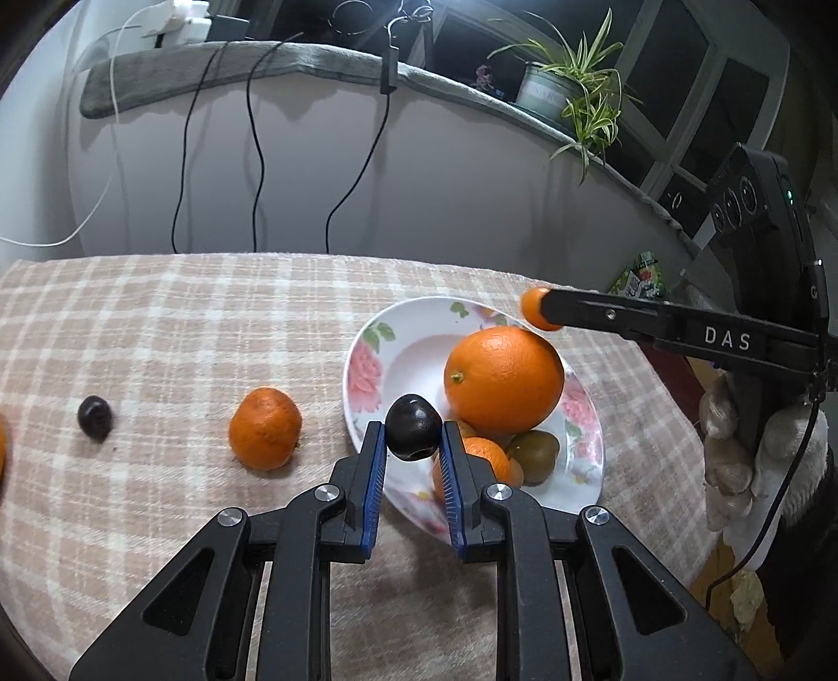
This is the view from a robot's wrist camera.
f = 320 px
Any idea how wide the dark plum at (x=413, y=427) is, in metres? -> About 0.021 m
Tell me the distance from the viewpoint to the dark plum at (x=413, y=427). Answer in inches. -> About 4.5 in
